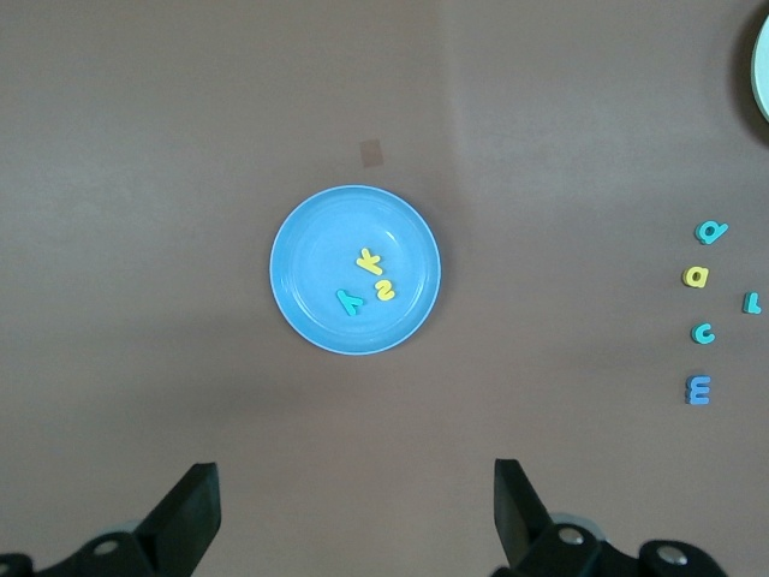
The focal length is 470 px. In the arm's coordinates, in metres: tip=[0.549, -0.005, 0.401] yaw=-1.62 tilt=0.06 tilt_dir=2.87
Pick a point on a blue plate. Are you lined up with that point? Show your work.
Blue plate: pixel (356, 259)
Going straight down, the gripper lands at: (384, 296)
Error right in the picture ≈ -0.032 m
Error up in the picture ≈ 0.044 m
Picture right, in the arm's axes = (cos(yaw), sin(yaw)) = (cos(-1.62), sin(-1.62)) = (-0.049, -0.999)
Picture up, in the arm's axes = (-sin(yaw), cos(yaw)) = (0.999, -0.049)
Move = error right × picture right + error up × picture up = -0.032 × (-0.049, -0.999) + 0.044 × (0.999, -0.049) = (0.046, 0.030) m
New position = tip + move = (0.549, -0.005) + (0.046, 0.030) = (0.595, 0.025) m
Length of the move = √(0.046² + 0.030²) = 0.055 m
Lined up (within 0.02 m)? 0.055 ≥ 0.02, so no
